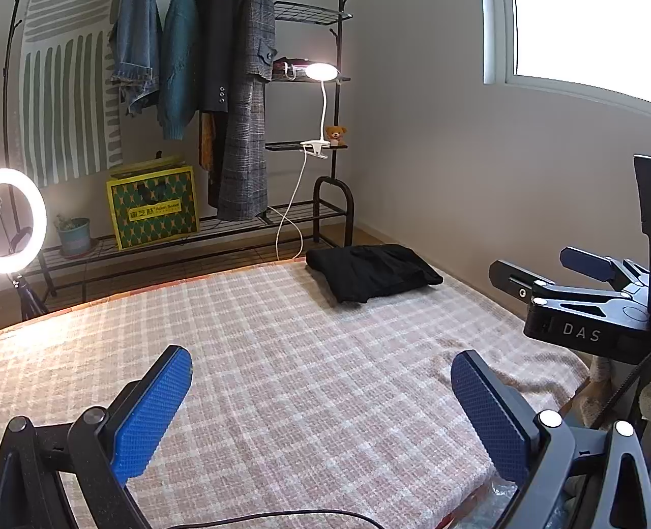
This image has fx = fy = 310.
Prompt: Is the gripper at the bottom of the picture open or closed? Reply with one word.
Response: Open

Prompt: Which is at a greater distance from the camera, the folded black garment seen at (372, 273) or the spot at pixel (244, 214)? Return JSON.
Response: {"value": "spot at pixel (244, 214)"}

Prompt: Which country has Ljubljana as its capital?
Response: Slovenia

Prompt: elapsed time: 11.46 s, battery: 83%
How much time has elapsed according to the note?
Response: 11.46 s

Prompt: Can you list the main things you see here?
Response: Plaid cloth, black garment, hanging clothes, rack, lamps, green-and-yellow box, potted plant, window, grippers

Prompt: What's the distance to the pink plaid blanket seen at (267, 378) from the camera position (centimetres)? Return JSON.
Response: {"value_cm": 44.5}

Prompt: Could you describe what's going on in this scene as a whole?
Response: A surface covered with a checked cloth fills the middle of a room, with a dark piece of fabric lying near its far edge. Behind it stands a black metal rack with jackets and other clothes, a box and a small plant. Black gripper parts with blue pads reach in from the bottom, and another device is at the right.

